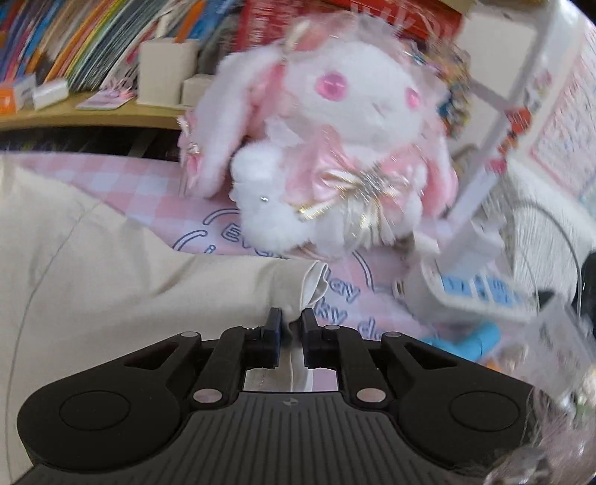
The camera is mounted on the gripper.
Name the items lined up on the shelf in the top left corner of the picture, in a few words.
a row of thin books
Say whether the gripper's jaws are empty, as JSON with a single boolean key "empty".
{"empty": false}
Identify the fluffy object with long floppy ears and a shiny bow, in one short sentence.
It is a plush toy rabbit.
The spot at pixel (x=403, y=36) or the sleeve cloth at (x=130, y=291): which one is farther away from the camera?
The spot at pixel (x=403, y=36)
